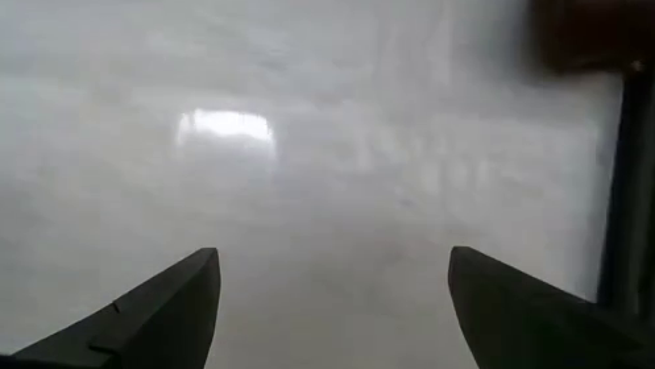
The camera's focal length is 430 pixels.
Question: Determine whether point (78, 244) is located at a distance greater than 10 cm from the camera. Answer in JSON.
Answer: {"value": true}

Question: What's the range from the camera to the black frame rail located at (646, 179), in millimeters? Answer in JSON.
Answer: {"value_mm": 226}

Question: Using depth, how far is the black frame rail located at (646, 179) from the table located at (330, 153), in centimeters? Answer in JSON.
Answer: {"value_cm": 15.9}

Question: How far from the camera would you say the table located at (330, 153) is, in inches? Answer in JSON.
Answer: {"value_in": 9.0}

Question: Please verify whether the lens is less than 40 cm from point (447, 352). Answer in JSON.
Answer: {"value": true}

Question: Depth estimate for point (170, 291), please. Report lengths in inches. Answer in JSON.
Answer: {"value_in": 3.0}

